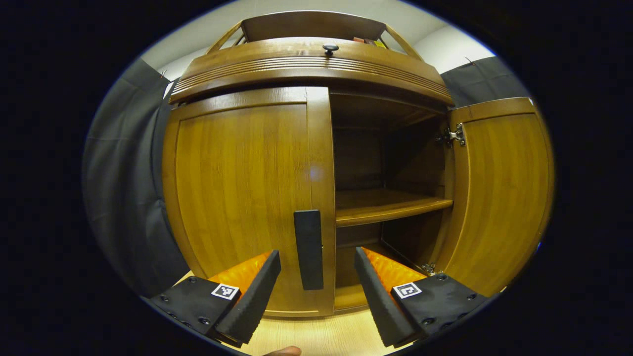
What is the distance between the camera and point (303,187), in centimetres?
roughly 20.4 cm
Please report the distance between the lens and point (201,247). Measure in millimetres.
roughly 189 mm
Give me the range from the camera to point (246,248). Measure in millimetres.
roughly 200 mm
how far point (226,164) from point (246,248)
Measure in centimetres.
roughly 14.2 cm
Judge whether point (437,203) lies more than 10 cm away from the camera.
yes
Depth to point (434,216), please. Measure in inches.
roughly 11.8 in
